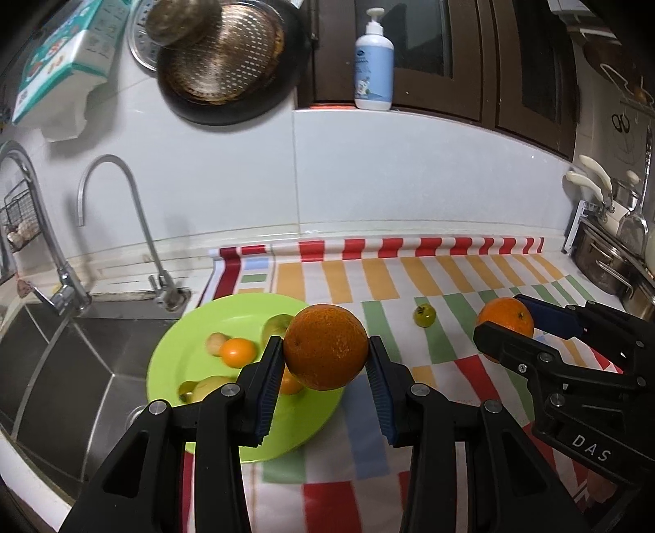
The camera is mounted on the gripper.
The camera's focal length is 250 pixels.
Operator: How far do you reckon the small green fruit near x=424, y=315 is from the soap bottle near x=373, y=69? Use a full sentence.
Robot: Measured in 3D, the distance from the small green fruit near x=424, y=315 to the soap bottle near x=373, y=69 is 35.8 cm.
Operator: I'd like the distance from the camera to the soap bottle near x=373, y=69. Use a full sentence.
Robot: The z-distance from the camera to the soap bottle near x=373, y=69 is 27.2 cm.
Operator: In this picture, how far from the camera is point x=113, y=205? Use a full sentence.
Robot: The picture puts point x=113, y=205 at a depth of 33.8 cm.
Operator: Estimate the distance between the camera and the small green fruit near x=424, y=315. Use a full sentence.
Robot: The picture puts the small green fruit near x=424, y=315 at a depth of 29.0 cm.
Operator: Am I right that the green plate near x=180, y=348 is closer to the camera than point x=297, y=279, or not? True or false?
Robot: true
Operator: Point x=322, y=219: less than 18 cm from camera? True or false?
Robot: false
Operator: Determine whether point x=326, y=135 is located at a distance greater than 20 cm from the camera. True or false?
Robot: true
